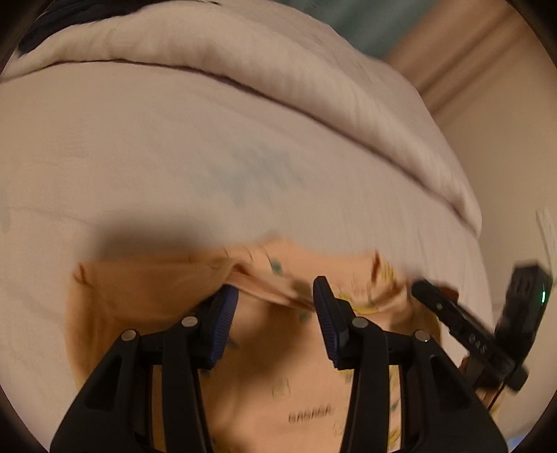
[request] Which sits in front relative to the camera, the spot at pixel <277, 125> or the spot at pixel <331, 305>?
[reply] The nearer one is the spot at pixel <331, 305>.
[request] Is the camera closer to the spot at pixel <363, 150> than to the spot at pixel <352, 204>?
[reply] no
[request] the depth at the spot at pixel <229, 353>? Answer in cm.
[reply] I'd estimate 10.8 cm.
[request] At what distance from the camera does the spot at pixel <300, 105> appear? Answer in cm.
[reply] Approximately 21.8 cm.
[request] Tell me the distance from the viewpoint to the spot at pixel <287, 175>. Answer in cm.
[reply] 19.0 cm, roughly.
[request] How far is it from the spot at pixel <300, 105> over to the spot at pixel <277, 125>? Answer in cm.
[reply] 4.0 cm
